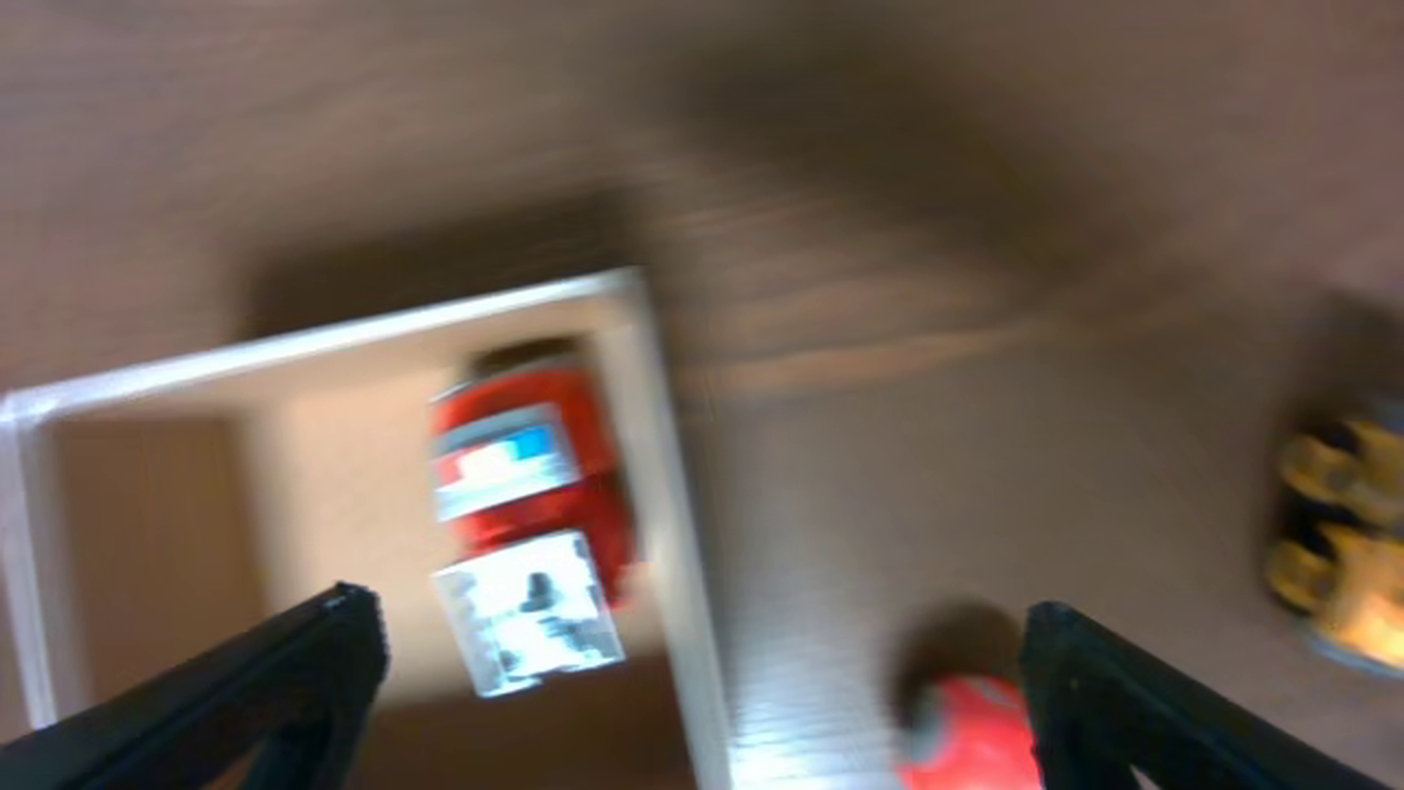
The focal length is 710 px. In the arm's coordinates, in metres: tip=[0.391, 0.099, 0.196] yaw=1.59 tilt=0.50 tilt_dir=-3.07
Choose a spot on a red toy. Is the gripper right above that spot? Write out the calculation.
Red toy: at (529, 464)
Spot straight below the gripper: (712, 511)
Offset right in the picture ≈ -0.059 m
Offset up in the picture ≈ 0.022 m
Picture right, in the arm's axes = (cos(yaw), sin(yaw)) = (cos(1.59), sin(1.59)) = (-0.019, 1.000)
Picture up, in the arm's axes = (-sin(yaw), cos(yaw)) = (-1.000, -0.019)
Move = offset right × picture right + offset up × picture up = -0.059 × (-0.019, 1.000) + 0.022 × (-1.000, -0.019) = (-0.021, -0.059) m
Goal = tip + move = (0.391, 0.099) + (-0.021, -0.059) = (0.370, 0.040) m
Distance to move = √((-0.021)² + (-0.059)²) = 0.063 m
Lined up (within 0.02 m)? 0.063 ≥ 0.02, so no
